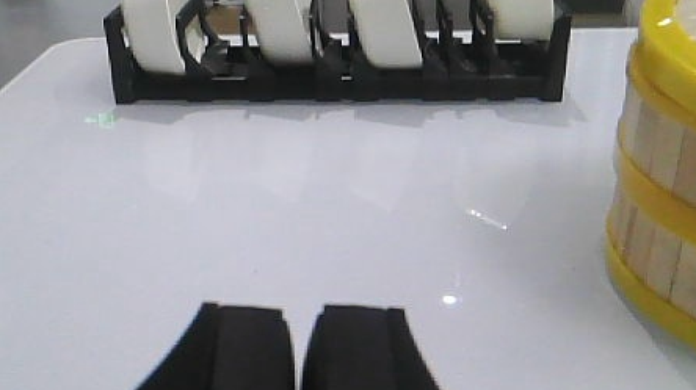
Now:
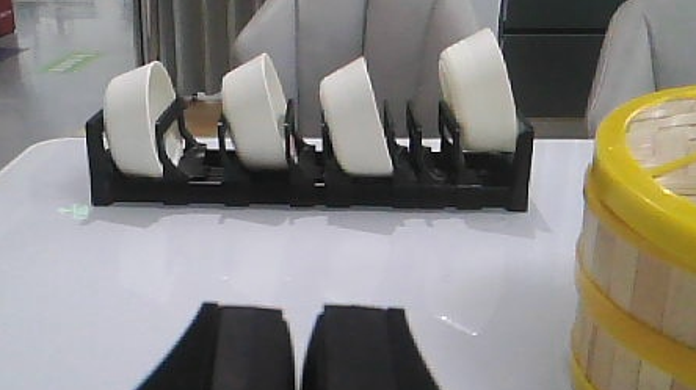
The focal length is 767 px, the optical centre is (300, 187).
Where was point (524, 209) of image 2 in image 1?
[558, 98]
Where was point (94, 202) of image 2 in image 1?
[117, 101]
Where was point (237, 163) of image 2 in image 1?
[261, 59]
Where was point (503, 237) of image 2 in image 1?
[537, 127]
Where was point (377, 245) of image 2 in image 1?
[405, 138]
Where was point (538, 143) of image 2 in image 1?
[574, 32]
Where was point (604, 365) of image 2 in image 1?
[642, 248]
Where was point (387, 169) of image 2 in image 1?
[416, 61]
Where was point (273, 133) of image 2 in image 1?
[297, 26]
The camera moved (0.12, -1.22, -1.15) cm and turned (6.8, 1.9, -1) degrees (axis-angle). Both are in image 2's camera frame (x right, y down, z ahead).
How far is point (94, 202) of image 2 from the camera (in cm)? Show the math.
Same point in image 1: (117, 101)
Lens distortion: small
With the camera's turn undone = (117, 101) rotated by (-6.8, -1.9, 1) degrees = (92, 189)
Parallax in y = 189 − 202 = -13 px
Pixels from centre = 189 − 187 = 2 px
Depth = (focal length × move down − pixels from centre × move ahead) ÷ parallax = (767 × (-1.22) − 2 × (-1.15)) ÷ (-13) = (-935.74 − (-2.3)) ÷ (-13) = -933.44 ÷ (-13) = 71.8 cm
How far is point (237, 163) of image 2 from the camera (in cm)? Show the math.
Same point in image 1: (261, 59)
Lens distortion: small
With the camera's turn undone = (261, 59) rotated by (-6.8, -1.9, 1) degrees = (238, 150)
Parallax in y = 150 − 163 = -13 px
Pixels from centre = 150 − 187 = -37 px
Depth = (focal length × move down − pixels from centre × move ahead) ÷ parallax = (767 × (-1.22) − (-37) × (-1.15)) ÷ (-13) = (-935.74 − 42.55) ÷ (-13) = -978.29 ÷ (-13) = 75.3 cm
